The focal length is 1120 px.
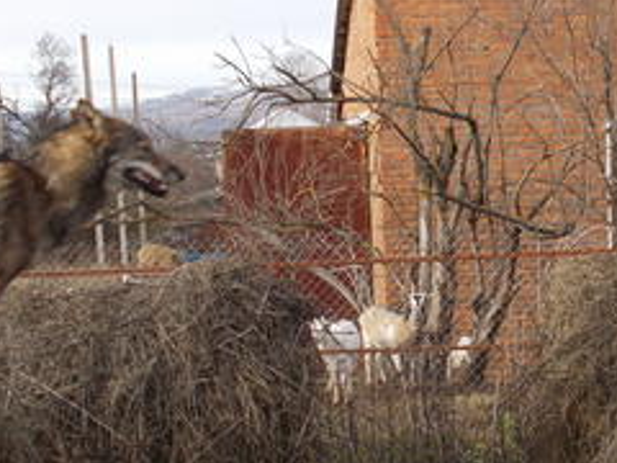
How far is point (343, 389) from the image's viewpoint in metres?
6.75

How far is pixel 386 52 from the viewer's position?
12147mm

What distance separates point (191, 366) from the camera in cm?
565

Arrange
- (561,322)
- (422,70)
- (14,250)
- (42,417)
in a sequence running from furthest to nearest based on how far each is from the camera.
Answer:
1. (422,70)
2. (561,322)
3. (42,417)
4. (14,250)

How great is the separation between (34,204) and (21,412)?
5.35ft

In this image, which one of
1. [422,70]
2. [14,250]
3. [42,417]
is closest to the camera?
[14,250]

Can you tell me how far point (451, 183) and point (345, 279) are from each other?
1.71m

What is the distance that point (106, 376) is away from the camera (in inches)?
227

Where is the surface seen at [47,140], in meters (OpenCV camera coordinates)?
(-0.97, -0.34, 4.41)

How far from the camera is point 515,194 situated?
11.6 meters

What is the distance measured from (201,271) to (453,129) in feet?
18.5

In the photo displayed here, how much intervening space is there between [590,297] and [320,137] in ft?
21.9

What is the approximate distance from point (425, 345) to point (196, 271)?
2.40m

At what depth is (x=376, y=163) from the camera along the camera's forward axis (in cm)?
1241

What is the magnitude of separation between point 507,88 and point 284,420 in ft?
24.1

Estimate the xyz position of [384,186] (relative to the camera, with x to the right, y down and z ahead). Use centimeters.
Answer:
(83, -49, 1229)

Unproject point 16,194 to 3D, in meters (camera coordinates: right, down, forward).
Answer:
(-1.05, -0.14, 4.30)

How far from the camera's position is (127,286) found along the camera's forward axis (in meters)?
6.24

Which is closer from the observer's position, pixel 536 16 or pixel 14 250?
pixel 14 250

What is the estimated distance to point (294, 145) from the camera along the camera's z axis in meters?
14.4

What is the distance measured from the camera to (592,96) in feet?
39.8

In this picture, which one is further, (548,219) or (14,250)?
(548,219)
